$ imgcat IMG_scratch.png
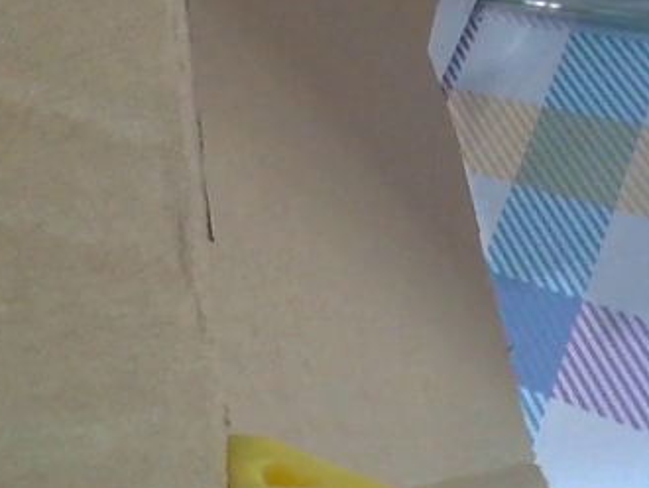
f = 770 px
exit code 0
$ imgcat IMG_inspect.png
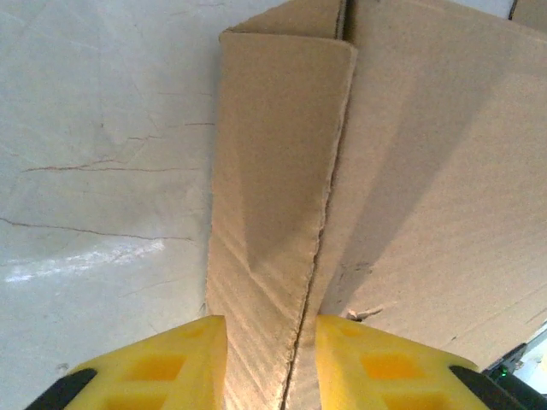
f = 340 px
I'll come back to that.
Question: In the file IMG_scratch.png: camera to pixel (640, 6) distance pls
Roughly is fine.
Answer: About 75 centimeters.

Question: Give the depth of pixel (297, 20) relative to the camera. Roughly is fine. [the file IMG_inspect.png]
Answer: Approximately 8 centimeters.

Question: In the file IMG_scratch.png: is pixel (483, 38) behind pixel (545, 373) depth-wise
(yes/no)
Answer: yes

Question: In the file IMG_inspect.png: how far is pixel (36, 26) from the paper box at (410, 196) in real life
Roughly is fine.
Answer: Somewhere around 11 centimeters.

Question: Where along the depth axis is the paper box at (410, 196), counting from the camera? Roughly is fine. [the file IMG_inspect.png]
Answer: It's roughly 10 centimeters from the lens.

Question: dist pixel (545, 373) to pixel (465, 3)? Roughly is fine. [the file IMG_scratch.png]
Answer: It comes to 33 centimeters.

